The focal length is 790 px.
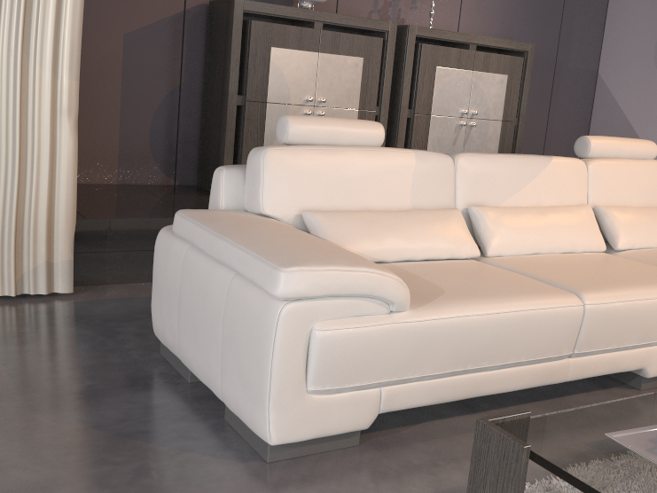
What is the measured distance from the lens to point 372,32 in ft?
15.9

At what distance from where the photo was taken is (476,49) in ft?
17.9

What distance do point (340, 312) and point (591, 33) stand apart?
495 centimetres

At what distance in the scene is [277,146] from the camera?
2608mm

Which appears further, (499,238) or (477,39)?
(477,39)

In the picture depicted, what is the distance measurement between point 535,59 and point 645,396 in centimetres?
435

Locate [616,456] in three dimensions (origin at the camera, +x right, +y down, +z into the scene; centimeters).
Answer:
(60, 44, 163)

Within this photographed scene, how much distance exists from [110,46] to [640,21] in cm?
395

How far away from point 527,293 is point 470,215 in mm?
640

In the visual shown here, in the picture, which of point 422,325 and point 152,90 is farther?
point 152,90

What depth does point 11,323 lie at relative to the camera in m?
2.93

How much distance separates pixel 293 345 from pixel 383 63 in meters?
3.14

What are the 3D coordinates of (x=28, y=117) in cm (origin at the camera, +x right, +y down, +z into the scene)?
(-117, -51, 309)

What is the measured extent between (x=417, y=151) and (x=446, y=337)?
932mm

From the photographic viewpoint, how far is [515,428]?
1.73 metres

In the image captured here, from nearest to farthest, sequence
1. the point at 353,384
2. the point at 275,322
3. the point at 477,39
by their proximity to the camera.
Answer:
1. the point at 275,322
2. the point at 353,384
3. the point at 477,39

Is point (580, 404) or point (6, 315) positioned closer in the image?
point (580, 404)

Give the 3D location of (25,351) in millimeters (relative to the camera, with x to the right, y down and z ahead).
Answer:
(-1015, 351, 2665)

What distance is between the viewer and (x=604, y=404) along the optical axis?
75.2 inches

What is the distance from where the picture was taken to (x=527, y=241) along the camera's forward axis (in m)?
2.99

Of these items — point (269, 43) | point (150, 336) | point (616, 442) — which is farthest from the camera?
point (269, 43)

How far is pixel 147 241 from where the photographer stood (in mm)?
3598

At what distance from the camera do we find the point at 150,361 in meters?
2.68
